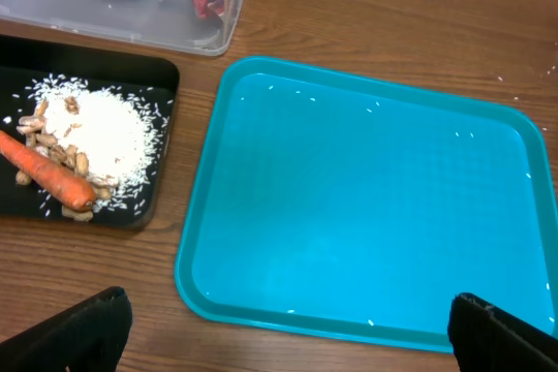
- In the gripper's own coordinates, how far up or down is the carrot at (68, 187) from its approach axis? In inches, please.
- 2.3 inches down.
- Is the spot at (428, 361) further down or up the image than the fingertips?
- Down.
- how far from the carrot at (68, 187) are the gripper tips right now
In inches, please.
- 11.1 inches.
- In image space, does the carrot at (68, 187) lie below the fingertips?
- No.
